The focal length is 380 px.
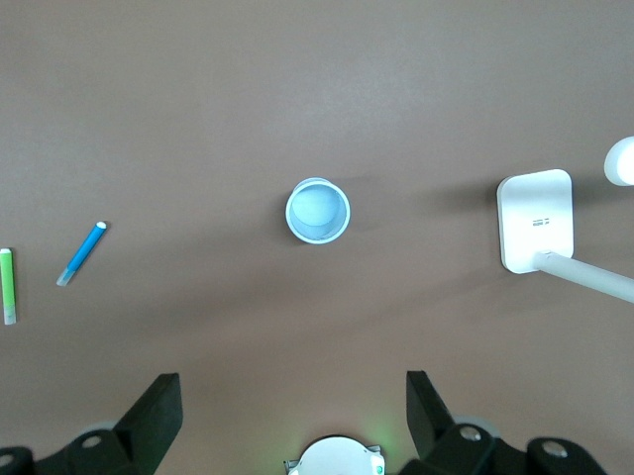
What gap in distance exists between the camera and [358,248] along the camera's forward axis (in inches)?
25.66

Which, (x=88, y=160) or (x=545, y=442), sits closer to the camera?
(x=545, y=442)

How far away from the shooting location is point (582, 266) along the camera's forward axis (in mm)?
538

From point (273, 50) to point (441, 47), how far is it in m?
0.258

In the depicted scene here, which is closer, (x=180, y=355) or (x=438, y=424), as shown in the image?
(x=438, y=424)

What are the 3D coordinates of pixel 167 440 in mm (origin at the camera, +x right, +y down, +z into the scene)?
(-53, 71, 134)

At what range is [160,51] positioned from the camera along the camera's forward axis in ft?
1.887

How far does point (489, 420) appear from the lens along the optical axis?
73.4 cm

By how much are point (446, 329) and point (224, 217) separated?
1.434ft

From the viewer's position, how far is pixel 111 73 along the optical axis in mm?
579

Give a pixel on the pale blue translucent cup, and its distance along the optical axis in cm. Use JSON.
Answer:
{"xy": [318, 211], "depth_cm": 62.9}

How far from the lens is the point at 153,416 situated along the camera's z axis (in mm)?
124

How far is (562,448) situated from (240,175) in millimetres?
579

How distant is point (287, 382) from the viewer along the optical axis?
702mm

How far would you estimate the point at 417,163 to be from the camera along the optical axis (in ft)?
2.049

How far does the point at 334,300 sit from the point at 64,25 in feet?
1.953

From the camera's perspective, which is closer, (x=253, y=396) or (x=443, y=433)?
(x=443, y=433)

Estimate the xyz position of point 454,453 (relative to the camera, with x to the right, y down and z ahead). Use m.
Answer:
(0.034, 0.054, 0.096)
